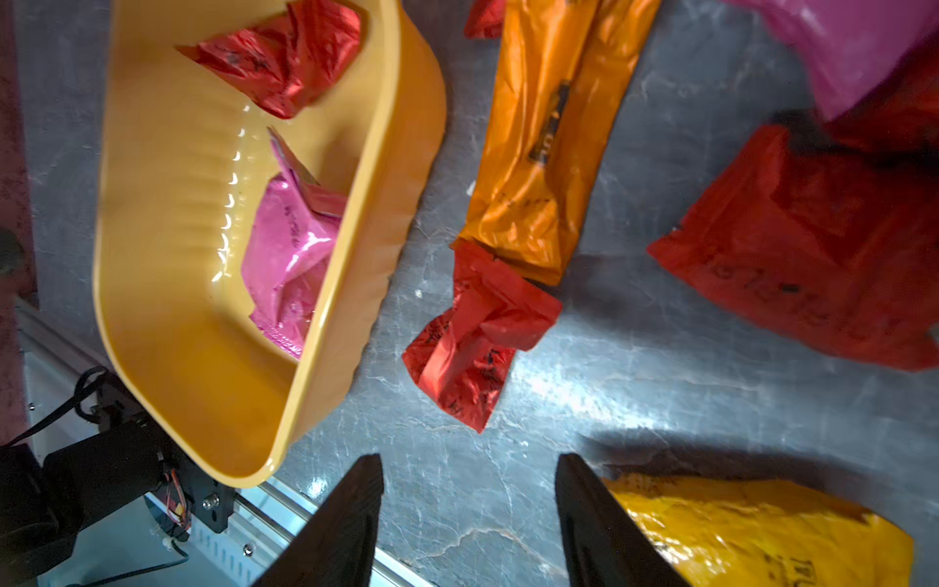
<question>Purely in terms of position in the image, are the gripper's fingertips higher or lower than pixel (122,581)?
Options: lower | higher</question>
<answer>higher</answer>
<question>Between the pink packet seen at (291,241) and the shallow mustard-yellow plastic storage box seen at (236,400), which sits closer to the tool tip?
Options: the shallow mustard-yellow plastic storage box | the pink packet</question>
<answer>the pink packet</answer>
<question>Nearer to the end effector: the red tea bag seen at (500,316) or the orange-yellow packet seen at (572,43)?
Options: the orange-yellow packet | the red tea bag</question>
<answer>the red tea bag</answer>
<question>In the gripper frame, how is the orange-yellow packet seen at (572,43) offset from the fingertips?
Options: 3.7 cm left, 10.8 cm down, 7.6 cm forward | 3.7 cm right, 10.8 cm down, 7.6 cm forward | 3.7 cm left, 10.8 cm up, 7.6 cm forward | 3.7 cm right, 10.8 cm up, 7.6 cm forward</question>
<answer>3.7 cm right, 10.8 cm up, 7.6 cm forward</answer>
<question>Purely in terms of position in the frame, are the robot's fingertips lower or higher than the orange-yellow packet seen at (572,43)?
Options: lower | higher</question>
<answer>lower</answer>
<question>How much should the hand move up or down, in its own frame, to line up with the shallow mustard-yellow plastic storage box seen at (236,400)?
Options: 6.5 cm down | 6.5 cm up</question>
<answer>6.5 cm down</answer>
